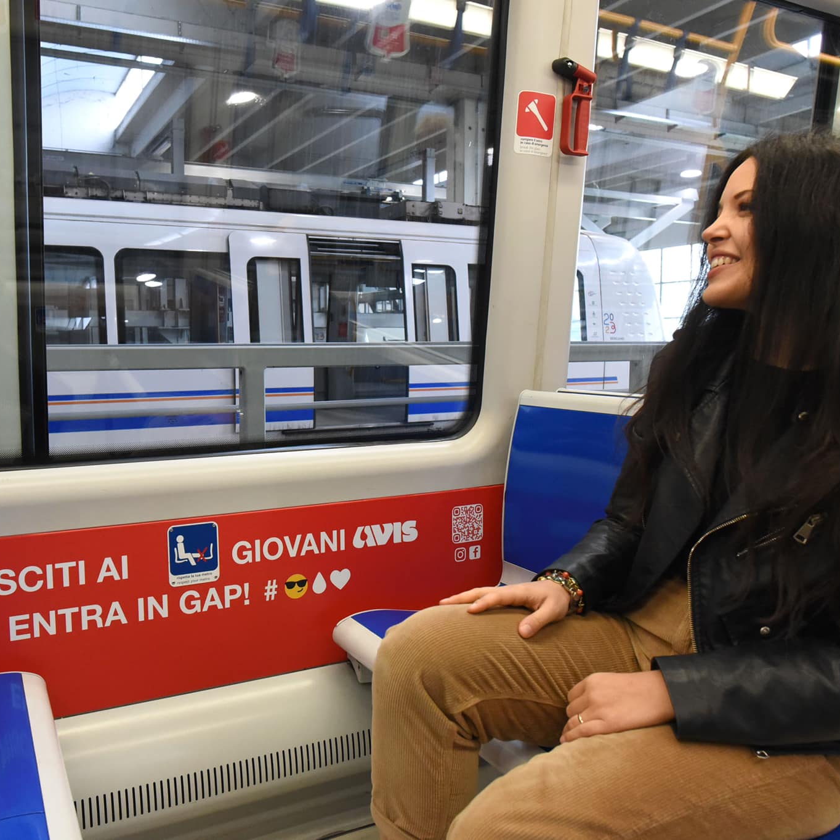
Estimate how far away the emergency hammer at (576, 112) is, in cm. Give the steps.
Edges: (570, 58), (580, 156)
Real span across the line of sight ≈ 25.2 cm
Apparent span = √((580 - 570)² + (156 - 58)²) = 99 px
Focal length ≈ 780 px
Depth = focal length · real span / apparent span = 780 · 25.2 / 99 = 198.5 cm
